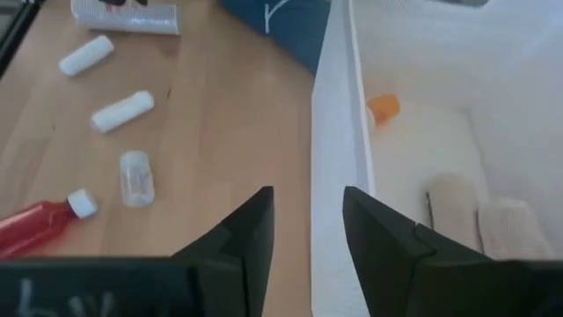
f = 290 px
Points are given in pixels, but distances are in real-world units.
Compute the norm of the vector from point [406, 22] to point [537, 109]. It's about 196 mm.
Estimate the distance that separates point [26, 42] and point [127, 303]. They're about 568 mm apart.
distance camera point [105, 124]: The camera is 365 mm from point [105, 124].
